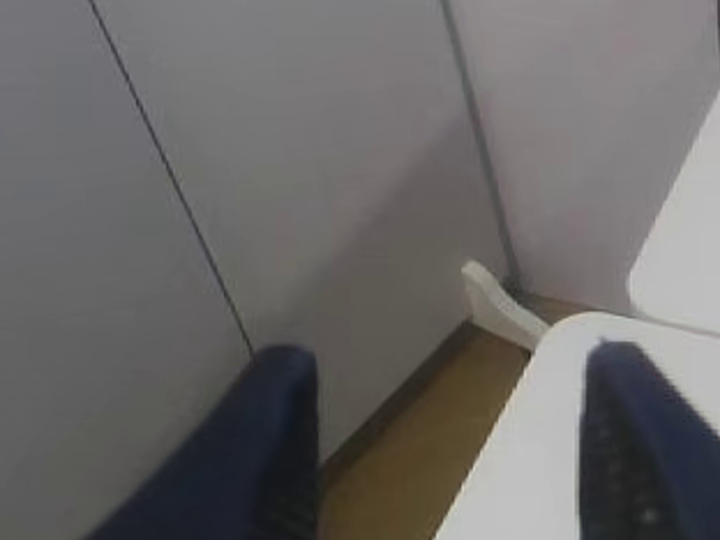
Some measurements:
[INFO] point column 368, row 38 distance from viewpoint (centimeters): 124.7
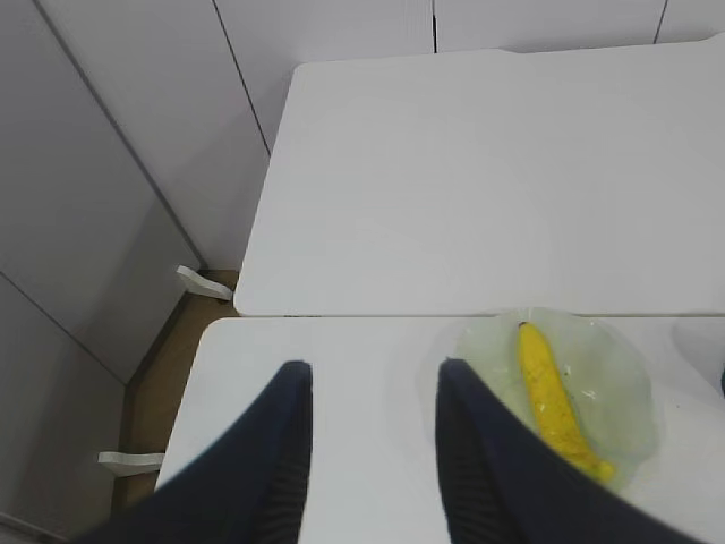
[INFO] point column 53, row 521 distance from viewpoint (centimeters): 108.5
